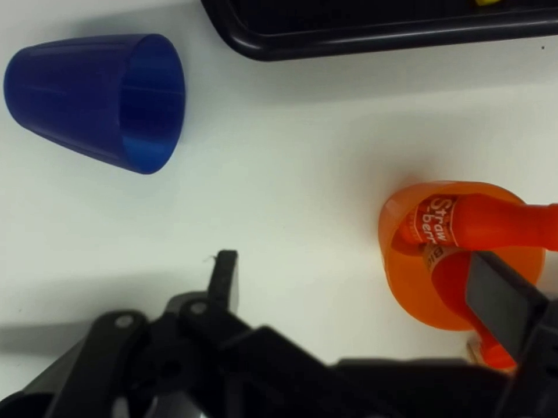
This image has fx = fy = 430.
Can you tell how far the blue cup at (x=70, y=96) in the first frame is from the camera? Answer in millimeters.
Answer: about 214 mm
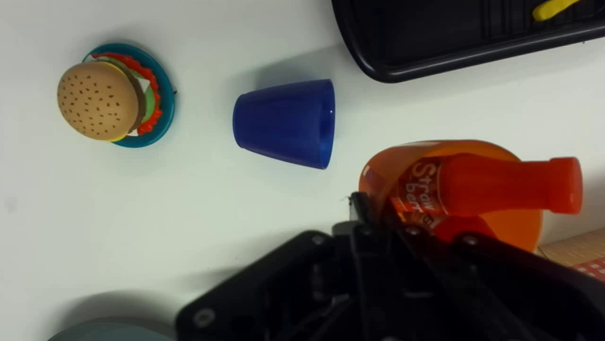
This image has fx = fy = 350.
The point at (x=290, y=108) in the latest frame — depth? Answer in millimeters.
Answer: about 277 mm
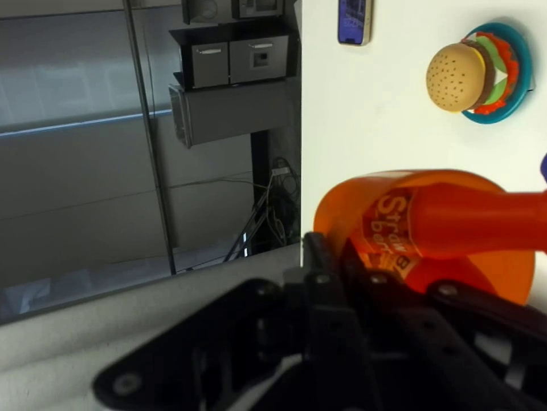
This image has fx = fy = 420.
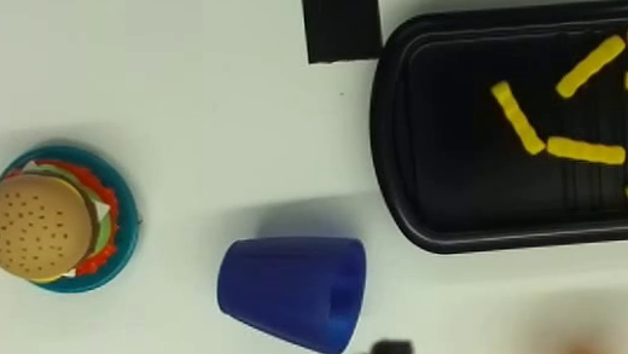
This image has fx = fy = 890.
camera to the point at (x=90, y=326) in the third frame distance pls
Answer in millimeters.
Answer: about 1841 mm
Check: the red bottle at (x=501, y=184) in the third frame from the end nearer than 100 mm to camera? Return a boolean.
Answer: false
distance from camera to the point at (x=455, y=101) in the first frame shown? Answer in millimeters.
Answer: about 273 mm
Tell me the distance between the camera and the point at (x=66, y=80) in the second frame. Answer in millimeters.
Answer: about 281 mm
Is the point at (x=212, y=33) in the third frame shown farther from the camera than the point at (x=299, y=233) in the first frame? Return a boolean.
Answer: true
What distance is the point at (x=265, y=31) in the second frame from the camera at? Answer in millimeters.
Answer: about 315 mm
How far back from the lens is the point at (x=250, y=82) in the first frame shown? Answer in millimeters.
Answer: about 271 mm
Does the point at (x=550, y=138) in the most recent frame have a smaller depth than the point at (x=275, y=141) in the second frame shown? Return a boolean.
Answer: false
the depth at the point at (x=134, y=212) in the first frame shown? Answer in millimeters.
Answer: about 292 mm
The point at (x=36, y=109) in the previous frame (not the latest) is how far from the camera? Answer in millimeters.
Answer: about 2609 mm
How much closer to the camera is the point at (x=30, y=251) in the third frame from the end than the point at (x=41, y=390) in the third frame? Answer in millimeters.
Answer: 1238 mm
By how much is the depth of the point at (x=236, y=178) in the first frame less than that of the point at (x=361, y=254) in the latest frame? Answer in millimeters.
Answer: 305 mm
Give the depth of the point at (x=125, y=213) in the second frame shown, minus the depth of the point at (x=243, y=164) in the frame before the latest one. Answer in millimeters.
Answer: -2946 mm
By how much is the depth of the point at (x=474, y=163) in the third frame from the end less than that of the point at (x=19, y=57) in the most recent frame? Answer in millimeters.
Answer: 491 mm
